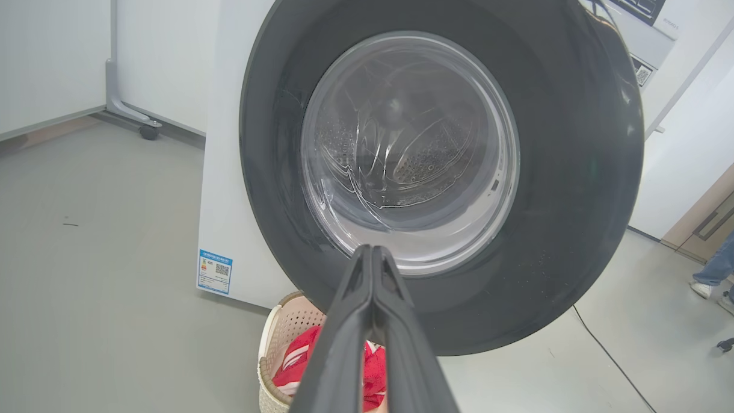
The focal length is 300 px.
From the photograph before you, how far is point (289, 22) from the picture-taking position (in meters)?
0.37

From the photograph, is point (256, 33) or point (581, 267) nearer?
point (581, 267)

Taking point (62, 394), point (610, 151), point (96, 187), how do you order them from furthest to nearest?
point (96, 187) → point (62, 394) → point (610, 151)

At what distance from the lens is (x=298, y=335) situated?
536mm

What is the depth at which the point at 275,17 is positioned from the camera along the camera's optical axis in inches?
14.43

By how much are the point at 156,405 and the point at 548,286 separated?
1.825 feet

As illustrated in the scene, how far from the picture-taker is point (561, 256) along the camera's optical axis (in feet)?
0.94

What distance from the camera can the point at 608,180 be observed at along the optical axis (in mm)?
256

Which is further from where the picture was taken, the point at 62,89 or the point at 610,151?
the point at 62,89

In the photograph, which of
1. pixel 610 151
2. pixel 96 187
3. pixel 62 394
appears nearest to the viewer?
pixel 610 151

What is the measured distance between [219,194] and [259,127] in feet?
0.54

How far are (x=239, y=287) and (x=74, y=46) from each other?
0.87 m

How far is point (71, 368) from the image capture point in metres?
0.40

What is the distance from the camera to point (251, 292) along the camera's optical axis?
60.3 cm

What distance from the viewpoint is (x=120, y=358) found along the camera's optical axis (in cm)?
44.0

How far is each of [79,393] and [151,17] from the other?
3.301 feet

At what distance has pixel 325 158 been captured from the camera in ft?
1.62

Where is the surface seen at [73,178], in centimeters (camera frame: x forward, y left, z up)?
(74.4, 76.1, 7.4)

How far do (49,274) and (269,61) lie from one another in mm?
560

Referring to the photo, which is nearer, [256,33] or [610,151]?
[610,151]

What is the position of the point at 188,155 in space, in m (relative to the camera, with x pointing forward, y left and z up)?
(1.036, 0.624, 0.178)

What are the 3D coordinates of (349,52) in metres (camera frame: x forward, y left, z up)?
(0.405, 0.023, 0.207)
